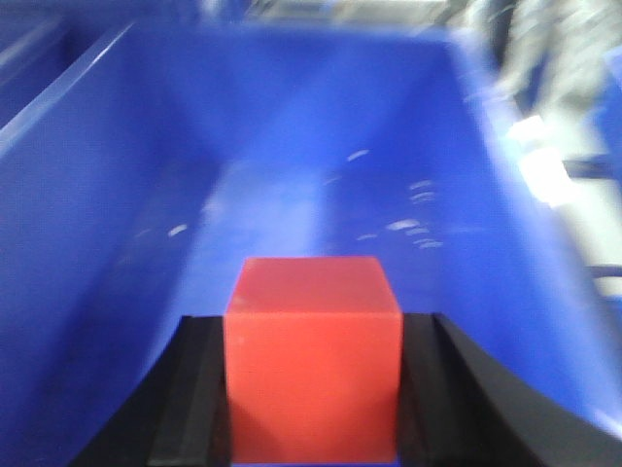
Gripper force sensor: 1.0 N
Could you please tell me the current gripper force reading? 1.0 N
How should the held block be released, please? Lower it gently before opening the gripper.
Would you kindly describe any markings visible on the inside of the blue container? Its smooth blue surface has scattered pale, blurry spots and streaks that look like light reflections.
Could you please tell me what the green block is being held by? The block is red; black gripper fingers hold it.
how far away is the point at (243, 325) from the camera in this shot
Measure in centimeters. Round it. Digits only. 9
